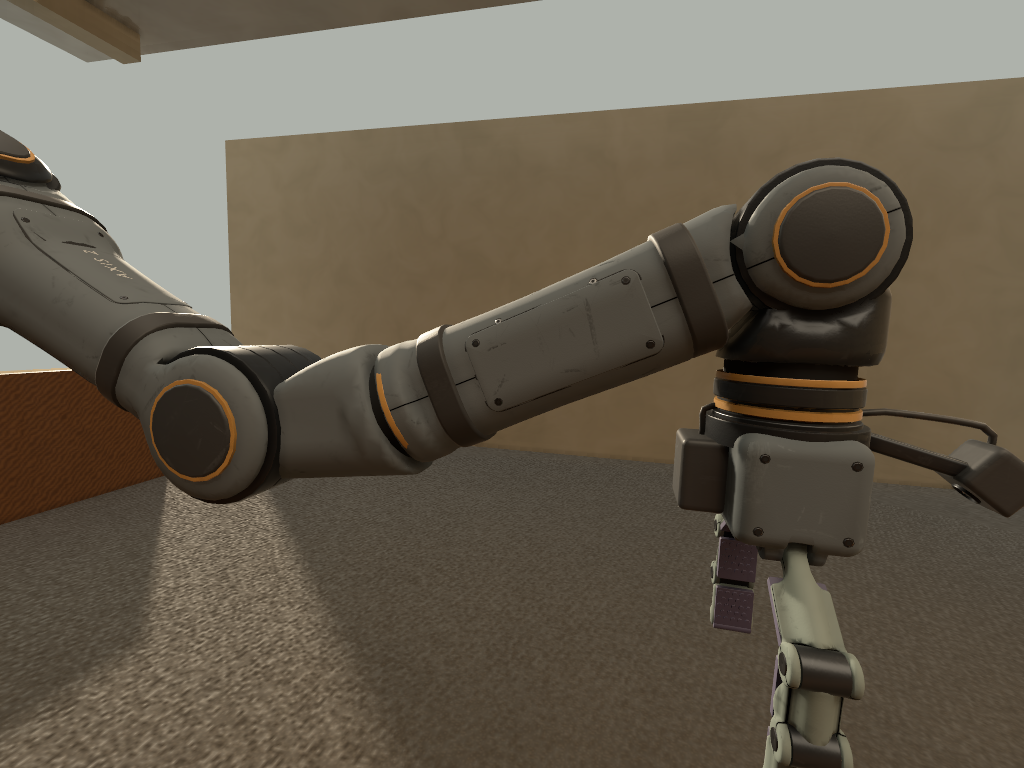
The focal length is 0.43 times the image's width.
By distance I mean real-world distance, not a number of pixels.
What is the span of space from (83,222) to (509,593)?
2.07m

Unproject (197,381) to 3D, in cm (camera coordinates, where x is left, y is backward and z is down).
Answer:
(17.1, -25.2, -0.1)

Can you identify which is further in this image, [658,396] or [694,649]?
[658,396]

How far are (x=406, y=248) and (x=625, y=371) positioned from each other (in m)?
4.88

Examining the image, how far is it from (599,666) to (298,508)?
2175mm

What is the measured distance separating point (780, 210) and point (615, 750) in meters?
1.59

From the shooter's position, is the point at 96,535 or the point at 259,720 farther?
the point at 96,535

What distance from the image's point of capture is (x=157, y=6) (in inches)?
116.93

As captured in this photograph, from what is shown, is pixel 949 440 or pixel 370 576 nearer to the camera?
pixel 370 576

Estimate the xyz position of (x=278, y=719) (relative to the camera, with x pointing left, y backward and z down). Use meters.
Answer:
(0.696, -1.381, 0.999)

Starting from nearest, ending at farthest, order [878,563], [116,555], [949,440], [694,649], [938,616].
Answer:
[694,649] → [938,616] → [116,555] → [878,563] → [949,440]

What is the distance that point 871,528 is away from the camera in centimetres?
296.3

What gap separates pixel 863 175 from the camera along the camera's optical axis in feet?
0.60

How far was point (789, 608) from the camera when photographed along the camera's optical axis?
18.7 cm

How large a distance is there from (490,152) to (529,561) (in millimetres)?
3778

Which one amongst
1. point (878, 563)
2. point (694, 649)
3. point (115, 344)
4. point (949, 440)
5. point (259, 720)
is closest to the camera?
point (115, 344)

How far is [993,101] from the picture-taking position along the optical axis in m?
3.53

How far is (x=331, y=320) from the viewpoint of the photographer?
504.0cm

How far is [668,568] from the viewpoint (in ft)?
7.75

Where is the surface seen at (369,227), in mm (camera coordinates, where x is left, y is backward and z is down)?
(1485, -4831, -1631)

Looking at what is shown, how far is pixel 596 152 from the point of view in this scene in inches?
166.83

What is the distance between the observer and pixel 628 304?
21.4 centimetres

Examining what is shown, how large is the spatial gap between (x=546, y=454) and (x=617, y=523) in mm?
1680
